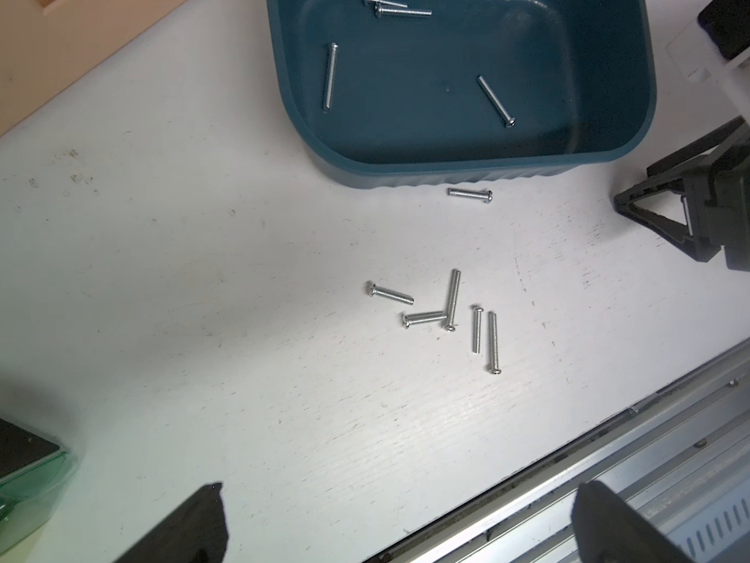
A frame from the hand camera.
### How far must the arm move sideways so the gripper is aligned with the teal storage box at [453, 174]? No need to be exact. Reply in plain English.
The side offset from the fingertips to the teal storage box works out to 3 cm right.

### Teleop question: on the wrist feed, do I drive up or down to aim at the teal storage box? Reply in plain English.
Going by the hand-eye camera, the hand must shift toward the teal storage box up.

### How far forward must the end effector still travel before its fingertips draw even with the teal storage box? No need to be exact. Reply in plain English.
The teal storage box lies ahead of the gripper tips, along the gripper axis, by 16 cm.

